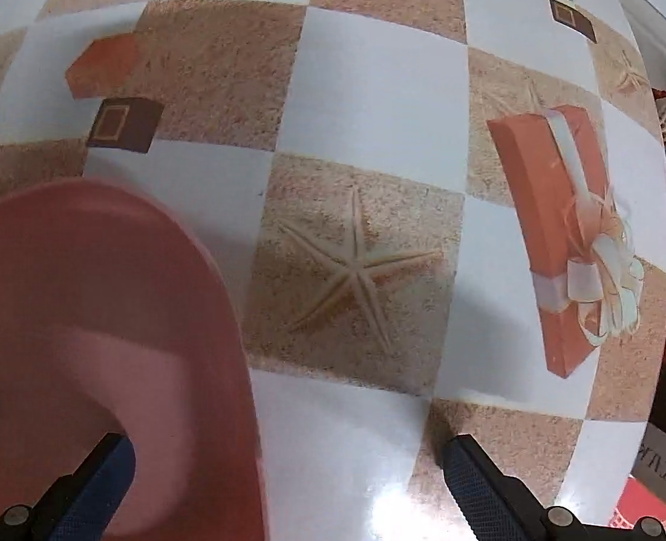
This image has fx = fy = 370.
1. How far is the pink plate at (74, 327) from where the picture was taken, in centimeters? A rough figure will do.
10 centimeters
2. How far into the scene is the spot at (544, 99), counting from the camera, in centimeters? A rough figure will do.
14 centimeters
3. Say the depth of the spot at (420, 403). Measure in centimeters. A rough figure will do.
12 centimeters
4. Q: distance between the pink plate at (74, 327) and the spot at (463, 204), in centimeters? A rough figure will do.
14 centimeters
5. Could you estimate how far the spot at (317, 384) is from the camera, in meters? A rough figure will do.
0.11 meters
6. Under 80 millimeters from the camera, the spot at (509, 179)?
no
